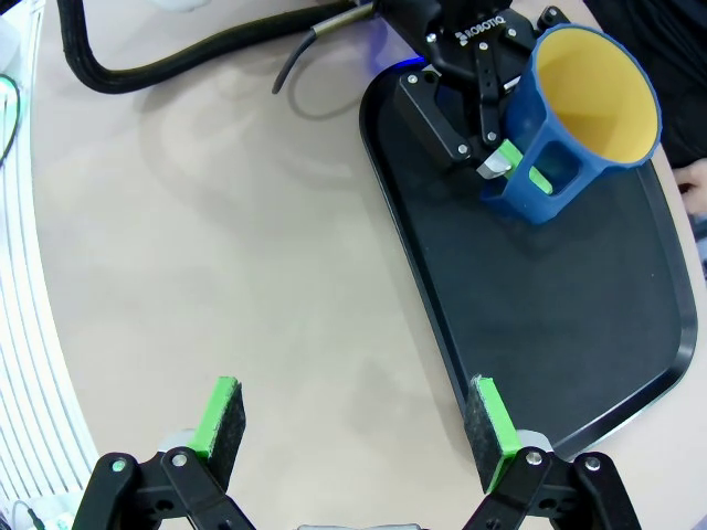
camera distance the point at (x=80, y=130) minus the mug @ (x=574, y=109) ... 7 cm.
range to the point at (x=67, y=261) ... 27 cm.
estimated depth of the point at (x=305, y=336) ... 27 cm.
